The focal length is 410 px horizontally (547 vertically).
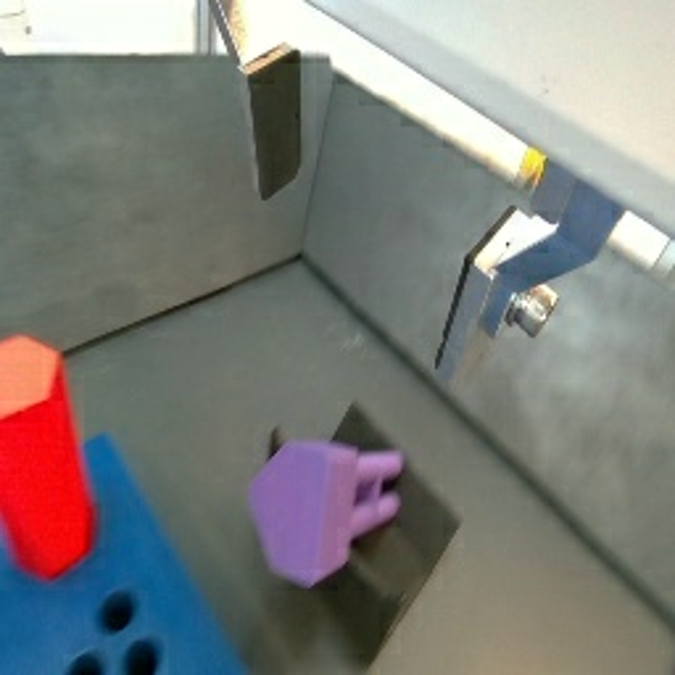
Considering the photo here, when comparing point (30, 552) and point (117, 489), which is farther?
point (117, 489)

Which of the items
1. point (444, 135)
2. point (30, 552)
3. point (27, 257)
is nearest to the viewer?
point (30, 552)

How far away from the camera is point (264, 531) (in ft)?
0.751

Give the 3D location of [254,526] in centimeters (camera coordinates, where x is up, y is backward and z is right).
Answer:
(-11.2, -33.0, -6.0)

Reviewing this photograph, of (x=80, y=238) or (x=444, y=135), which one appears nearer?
(x=80, y=238)

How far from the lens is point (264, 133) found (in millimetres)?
148

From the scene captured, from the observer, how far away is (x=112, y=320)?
41.1 centimetres

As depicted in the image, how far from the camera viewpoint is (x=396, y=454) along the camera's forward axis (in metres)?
0.347

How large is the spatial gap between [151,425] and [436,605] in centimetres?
26.5

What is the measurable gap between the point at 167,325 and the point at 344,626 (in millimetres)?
290

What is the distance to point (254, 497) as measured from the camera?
23.5 cm

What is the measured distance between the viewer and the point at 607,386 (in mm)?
403

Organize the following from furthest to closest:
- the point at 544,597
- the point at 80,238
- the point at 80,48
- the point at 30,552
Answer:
the point at 80,48 > the point at 80,238 > the point at 544,597 > the point at 30,552

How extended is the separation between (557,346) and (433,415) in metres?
0.138

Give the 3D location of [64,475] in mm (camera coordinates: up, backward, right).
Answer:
(-52, -208, -135)

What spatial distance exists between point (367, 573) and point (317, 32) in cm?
68.5

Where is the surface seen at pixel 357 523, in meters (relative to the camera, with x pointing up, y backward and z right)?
(-0.093, -0.278, 0.019)

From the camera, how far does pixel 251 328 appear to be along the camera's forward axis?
47.1 centimetres

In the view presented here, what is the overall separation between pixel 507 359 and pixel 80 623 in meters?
0.406

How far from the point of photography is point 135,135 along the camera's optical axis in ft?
1.427

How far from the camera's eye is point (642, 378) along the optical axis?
15.55 inches

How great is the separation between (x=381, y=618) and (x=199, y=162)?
0.407m

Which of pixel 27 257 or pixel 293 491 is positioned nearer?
pixel 293 491
